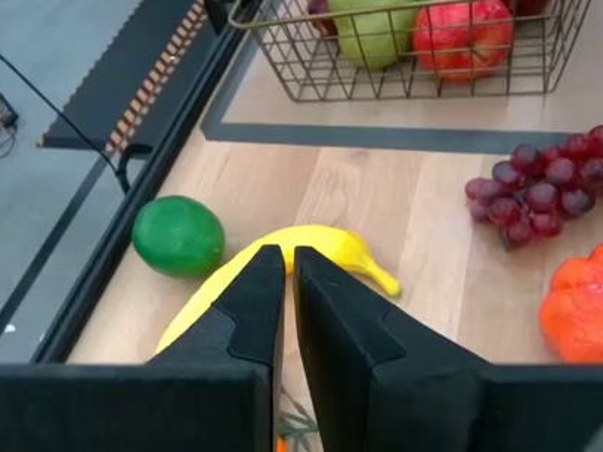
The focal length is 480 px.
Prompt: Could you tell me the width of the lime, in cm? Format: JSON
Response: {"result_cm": 7}

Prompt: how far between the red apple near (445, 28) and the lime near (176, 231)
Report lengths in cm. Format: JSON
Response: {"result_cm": 28}

